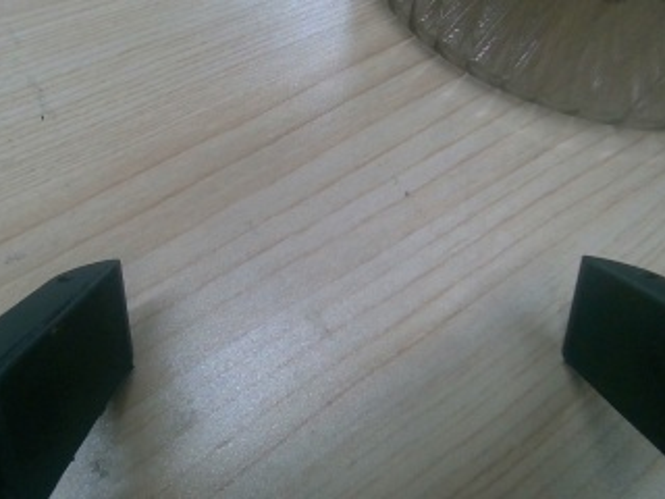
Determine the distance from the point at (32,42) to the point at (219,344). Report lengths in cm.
11.6
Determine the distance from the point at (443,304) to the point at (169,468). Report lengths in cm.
6.8
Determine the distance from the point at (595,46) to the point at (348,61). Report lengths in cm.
6.7
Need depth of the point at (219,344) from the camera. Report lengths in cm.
9.7
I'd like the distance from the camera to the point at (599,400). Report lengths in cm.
9.9
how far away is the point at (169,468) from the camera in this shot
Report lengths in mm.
85
